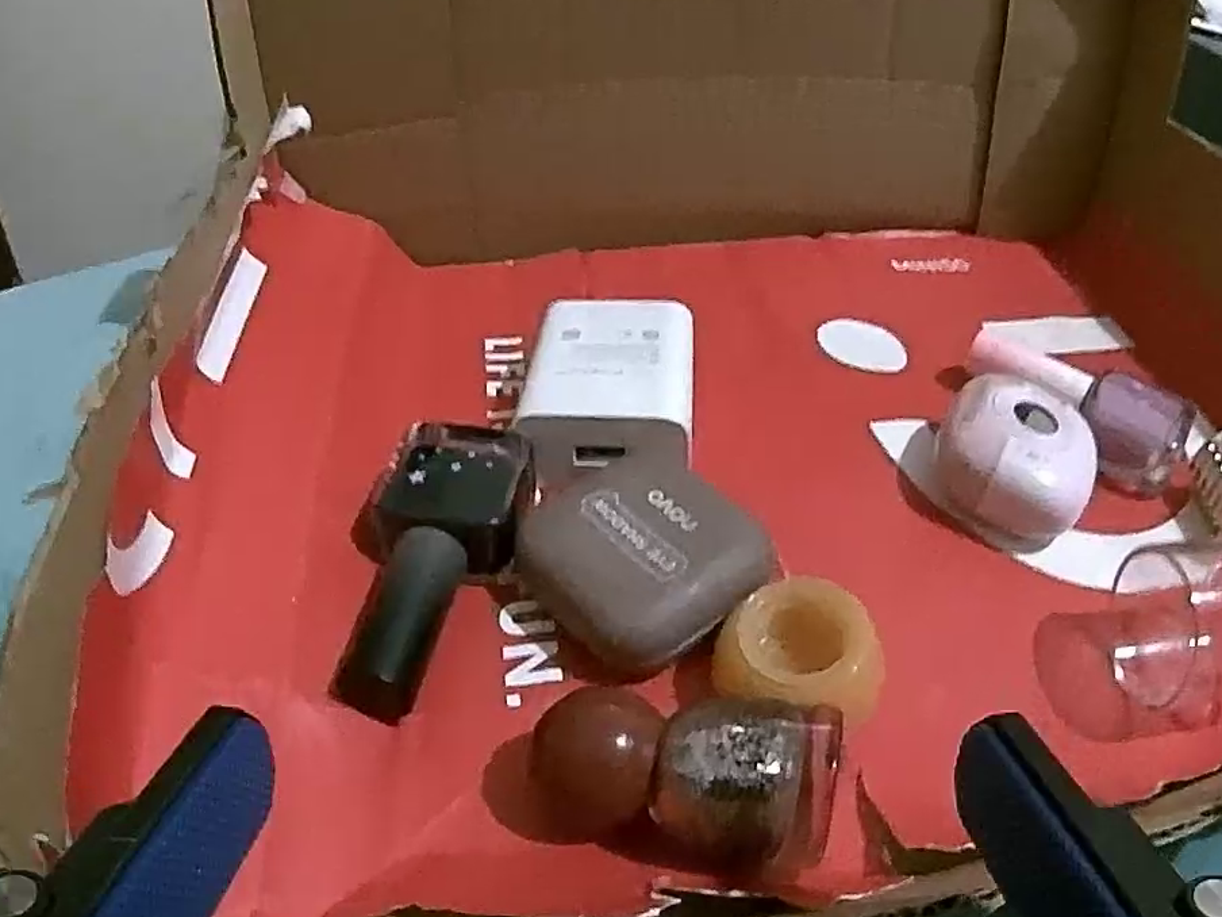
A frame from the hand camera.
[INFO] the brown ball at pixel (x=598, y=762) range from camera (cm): 14
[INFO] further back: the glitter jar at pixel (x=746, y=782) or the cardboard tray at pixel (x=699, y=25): cardboard tray
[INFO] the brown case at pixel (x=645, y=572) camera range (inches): 7
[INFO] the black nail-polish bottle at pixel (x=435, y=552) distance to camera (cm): 18
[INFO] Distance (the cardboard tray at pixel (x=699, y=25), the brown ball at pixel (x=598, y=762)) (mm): 245
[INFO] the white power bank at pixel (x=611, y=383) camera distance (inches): 8
